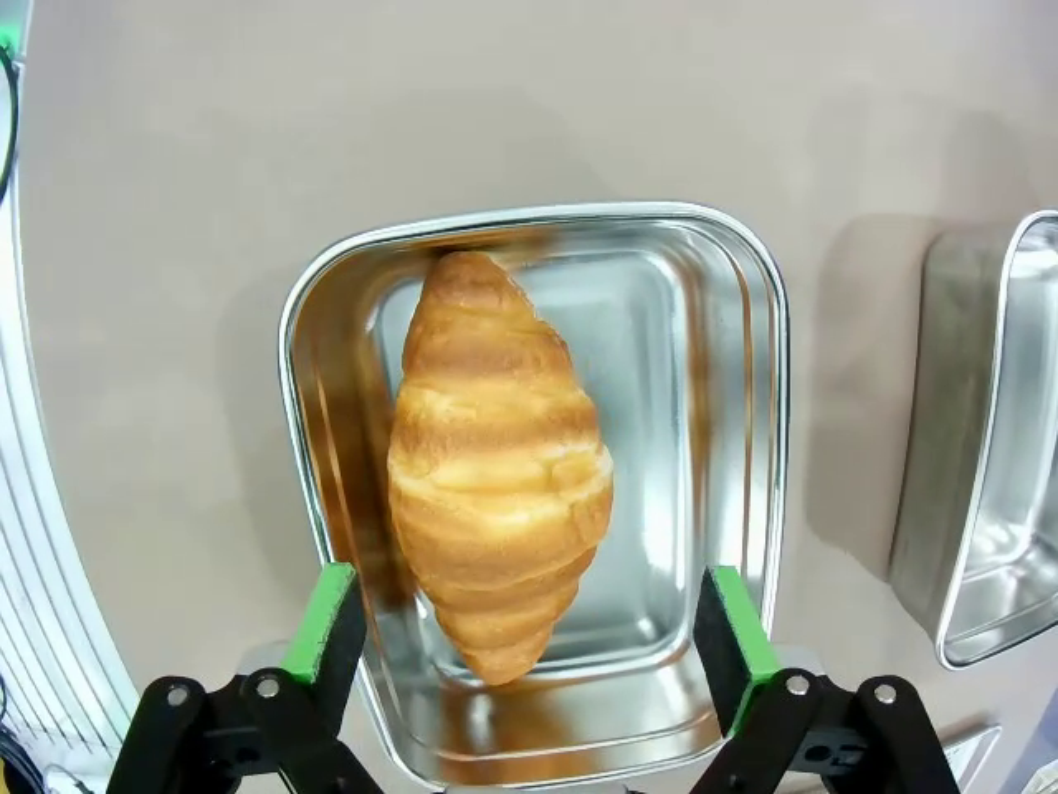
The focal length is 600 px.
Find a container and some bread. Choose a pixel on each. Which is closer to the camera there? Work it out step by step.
Container: pixel (663, 296), depth ≈ 18.8 cm
Bread: pixel (501, 467), depth ≈ 16.0 cm
Comparison: 16.0 < 18.8
Answer: bread
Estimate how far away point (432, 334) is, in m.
0.16
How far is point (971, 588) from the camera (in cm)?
22.7
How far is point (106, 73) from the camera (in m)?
0.16
